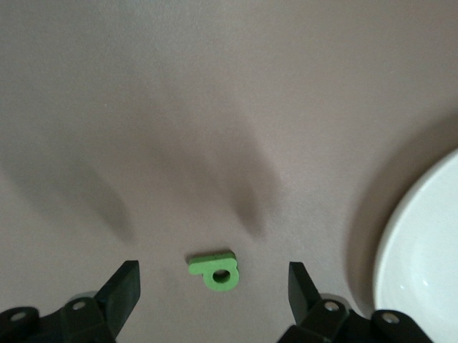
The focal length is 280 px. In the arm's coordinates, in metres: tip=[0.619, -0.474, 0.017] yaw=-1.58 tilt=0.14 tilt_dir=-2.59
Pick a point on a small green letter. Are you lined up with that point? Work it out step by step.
Small green letter: at (215, 270)
Where the gripper would land: (213, 267)
Offset right in the picture ≈ 0.001 m
Offset up in the picture ≈ -0.002 m
Picture right, in the arm's axes = (cos(yaw), sin(yaw)) = (cos(-1.58), sin(-1.58)) = (-0.009, -1.000)
Picture up, in the arm's axes = (-sin(yaw), cos(yaw)) = (1.000, -0.009)
Move = offset right × picture right + offset up × picture up = 0.001 × (-0.009, -1.000) + (-0.002) × (1.000, -0.009) = (-0.002, -0.001) m
New position = tip + move = (0.619, -0.474) + (-0.002, -0.001) = (0.617, -0.475) m
Length of the move = √((-0.002)² + (-0.001)²) = 0.002 m
Lined up (within 0.02 m)? 0.002 < 0.02, so yes
